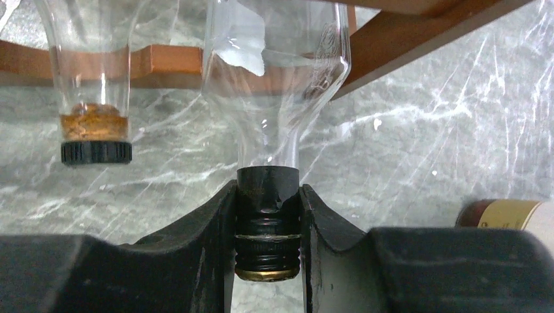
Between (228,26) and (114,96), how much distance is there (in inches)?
2.52

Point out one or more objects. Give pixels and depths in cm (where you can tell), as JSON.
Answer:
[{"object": "clear glass wine bottle", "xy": [274, 72]}, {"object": "reddish-brown scalloped wooden wine rack", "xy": [405, 33], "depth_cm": 13.6}]

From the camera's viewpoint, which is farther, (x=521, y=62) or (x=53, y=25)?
(x=521, y=62)

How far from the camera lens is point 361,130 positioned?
0.240m

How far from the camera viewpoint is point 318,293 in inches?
3.08

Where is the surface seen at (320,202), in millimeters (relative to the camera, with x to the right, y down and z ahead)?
(15, 19, 113)

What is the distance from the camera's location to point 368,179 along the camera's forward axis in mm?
239

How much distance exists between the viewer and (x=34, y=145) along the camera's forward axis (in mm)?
164

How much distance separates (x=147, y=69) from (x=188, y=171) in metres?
0.070

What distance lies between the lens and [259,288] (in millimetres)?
201

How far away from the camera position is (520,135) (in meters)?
0.309

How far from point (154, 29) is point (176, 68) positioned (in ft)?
0.193

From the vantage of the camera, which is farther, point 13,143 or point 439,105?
point 439,105

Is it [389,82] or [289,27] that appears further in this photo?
[389,82]

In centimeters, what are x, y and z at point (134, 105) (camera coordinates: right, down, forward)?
(-9.6, -3.3, 18.4)

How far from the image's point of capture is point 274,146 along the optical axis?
0.433ft

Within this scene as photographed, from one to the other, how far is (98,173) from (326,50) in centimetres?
15.3

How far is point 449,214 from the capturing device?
266 mm
